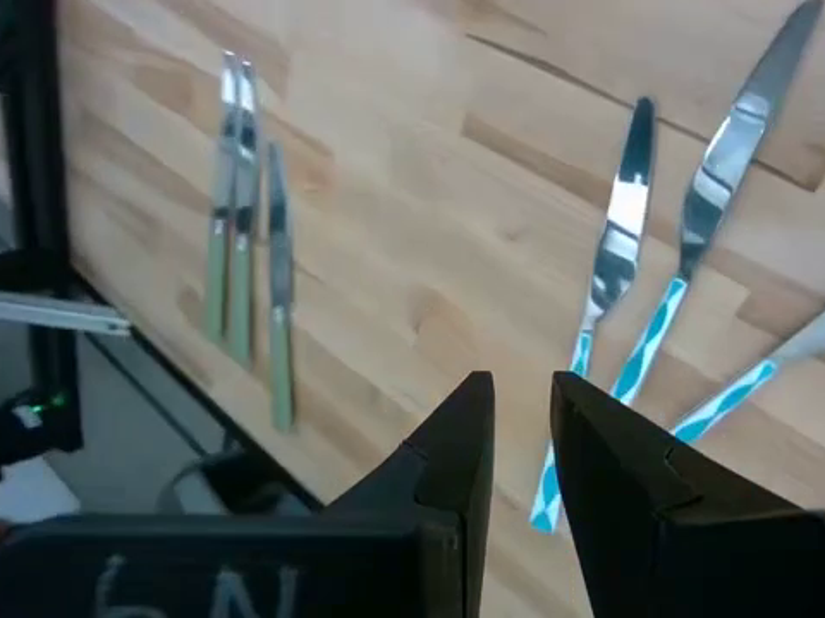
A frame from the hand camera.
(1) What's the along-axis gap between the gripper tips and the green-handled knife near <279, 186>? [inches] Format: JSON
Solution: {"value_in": 10.9}
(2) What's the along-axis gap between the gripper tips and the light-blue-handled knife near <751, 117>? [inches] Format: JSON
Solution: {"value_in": 5.0}
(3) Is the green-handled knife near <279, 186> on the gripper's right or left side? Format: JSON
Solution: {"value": "left"}
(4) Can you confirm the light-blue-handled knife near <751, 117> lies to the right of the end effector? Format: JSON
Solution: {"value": true}
